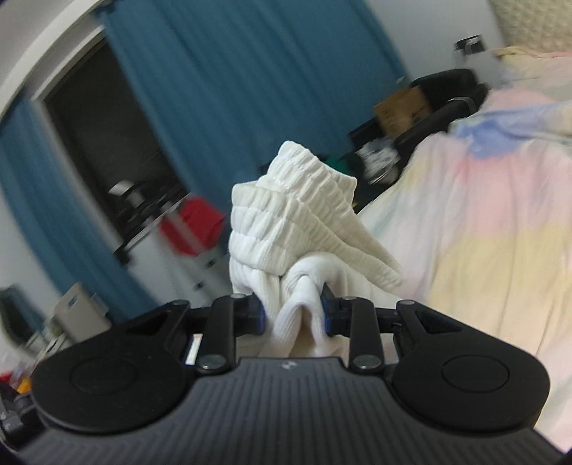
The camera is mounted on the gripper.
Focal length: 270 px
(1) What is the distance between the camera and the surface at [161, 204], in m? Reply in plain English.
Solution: The camera is separated from the surface at [161, 204] by 1.282 m.
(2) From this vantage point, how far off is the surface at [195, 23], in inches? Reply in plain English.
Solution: The surface at [195, 23] sits 49.0 in from the camera.
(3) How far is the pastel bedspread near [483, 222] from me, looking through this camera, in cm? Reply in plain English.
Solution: Looking through the camera, the pastel bedspread near [483, 222] is about 38.0 cm away.
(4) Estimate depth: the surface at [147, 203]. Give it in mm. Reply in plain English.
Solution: From where the picture was taken, the surface at [147, 203] is about 1177 mm away.
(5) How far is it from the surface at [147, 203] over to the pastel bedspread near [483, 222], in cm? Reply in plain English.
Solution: A string stretched from the surface at [147, 203] to the pastel bedspread near [483, 222] would measure 132.2 cm.
